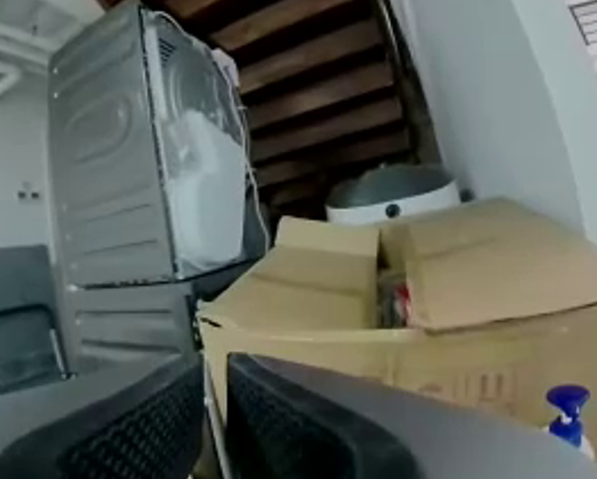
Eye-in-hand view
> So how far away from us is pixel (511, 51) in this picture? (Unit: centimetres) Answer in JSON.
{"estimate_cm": 55.0}
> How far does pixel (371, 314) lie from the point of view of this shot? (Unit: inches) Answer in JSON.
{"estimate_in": 23.2}
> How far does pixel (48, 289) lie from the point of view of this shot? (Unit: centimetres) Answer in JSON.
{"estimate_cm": 191.3}
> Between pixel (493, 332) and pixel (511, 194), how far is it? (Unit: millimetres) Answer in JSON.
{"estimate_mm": 652}
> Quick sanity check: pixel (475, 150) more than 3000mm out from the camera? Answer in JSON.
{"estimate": false}
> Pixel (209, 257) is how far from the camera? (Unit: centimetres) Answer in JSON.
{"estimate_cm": 87.6}
